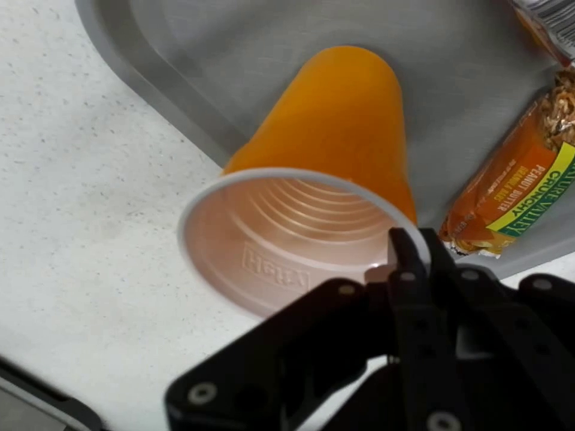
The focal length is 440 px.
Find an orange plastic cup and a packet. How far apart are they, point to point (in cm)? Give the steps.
Orange plastic cup: at (286, 225), depth ≈ 20.5 cm
Packet: at (571, 126), depth ≈ 21.4 cm
Gap in the image plane ≈ 14.7 cm
Depth gap = 21.4 - 20.5 = 0.9 cm
Straight-line distance = √(gap in the image plane² + depth gap²) = √(14.7² + 0.9²) = 14.7 cm
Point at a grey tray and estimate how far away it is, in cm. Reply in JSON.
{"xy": [209, 55], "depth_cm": 23.8}
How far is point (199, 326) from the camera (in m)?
0.42
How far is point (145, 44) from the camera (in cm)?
23.5
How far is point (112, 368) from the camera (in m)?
0.49
